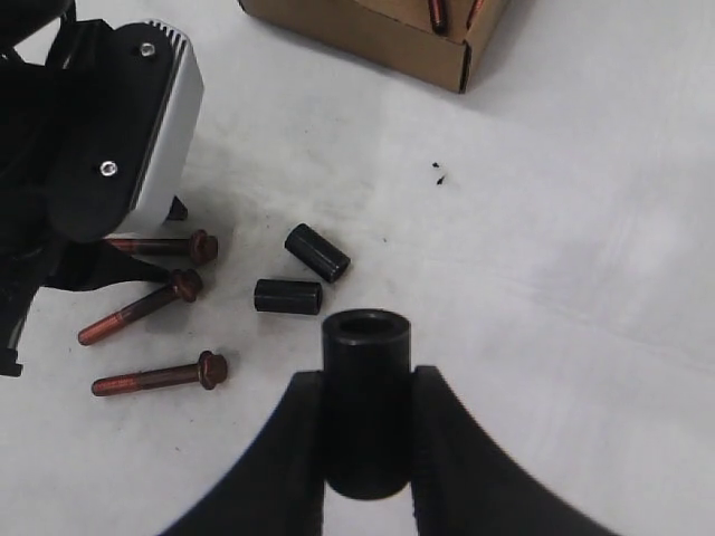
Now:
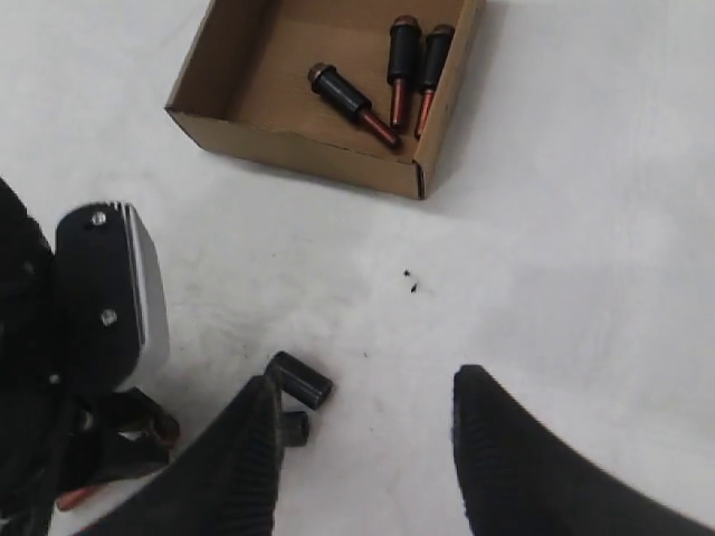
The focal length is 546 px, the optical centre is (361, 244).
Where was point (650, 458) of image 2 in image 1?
[646, 368]
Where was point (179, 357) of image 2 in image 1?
[203, 218]
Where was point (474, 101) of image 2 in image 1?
out of view
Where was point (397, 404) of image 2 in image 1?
[409, 288]
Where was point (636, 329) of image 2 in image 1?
[655, 248]
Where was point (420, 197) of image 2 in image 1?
[461, 90]
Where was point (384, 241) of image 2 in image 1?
[418, 131]
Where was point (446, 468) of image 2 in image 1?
[447, 352]
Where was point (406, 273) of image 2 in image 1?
[435, 164]
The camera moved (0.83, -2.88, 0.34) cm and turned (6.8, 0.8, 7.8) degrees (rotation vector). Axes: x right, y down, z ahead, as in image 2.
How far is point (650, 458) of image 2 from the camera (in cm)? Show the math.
In image 1: (646, 368)
Lens distortion: small
Corrected for the turn = (646, 368) rotated by (-6.8, -0.8, -7.8) degrees = (664, 396)
Parallax in y = 396 - 458 = -62 px
Pixels from centre = 396 - 244 = 152 px
Depth = (focal length * move down - pixels from centre * move ahead) / parallax = (546 * (-2.88) - 152 * 0.34) / (-62) = (-1572.48 - 51.68) / (-62) = -1624.16 / (-62) = 26.2 cm
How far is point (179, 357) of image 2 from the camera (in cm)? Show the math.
In image 1: (203, 218)
Lens distortion: small
Corrected for the turn = (203, 218) rotated by (-6.8, -0.8, -7.8) degrees = (196, 305)
Parallax in y = 305 - 357 = -52 px
Pixels from centre = 305 - 244 = 61 px
Depth = (focal length * move down - pixels from centre * move ahead) / parallax = (546 * (-2.88) - 61 * 0.34) / (-52) = (-1572.48 - 20.74) / (-52) = -1593.22 / (-52) = 30.6 cm
